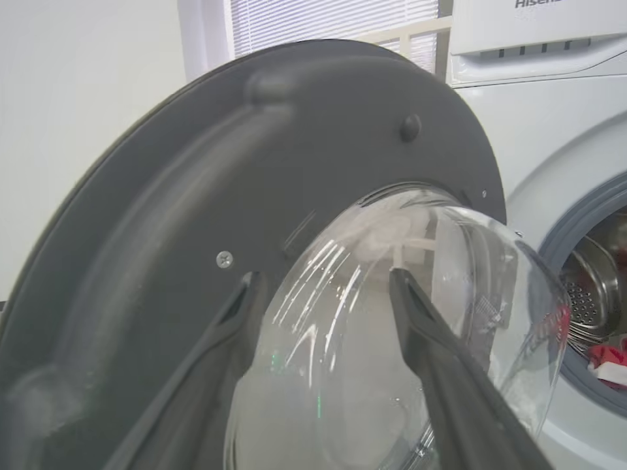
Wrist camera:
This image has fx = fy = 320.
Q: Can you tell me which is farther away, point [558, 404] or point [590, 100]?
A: point [558, 404]
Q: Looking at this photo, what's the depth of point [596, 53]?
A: around 29.8cm
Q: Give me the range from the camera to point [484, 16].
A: around 36.1cm
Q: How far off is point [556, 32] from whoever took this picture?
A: around 31.4cm
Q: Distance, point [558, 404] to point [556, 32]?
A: around 47.1cm
